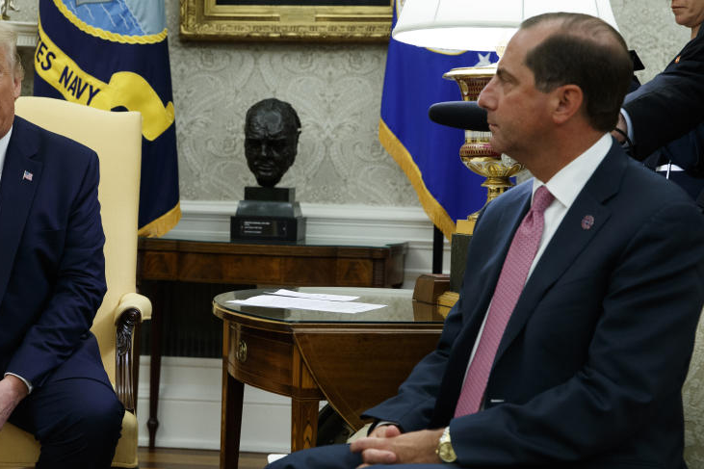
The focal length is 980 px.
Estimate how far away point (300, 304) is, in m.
2.299
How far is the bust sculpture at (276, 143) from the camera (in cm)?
375.4
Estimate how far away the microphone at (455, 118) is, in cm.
218.4
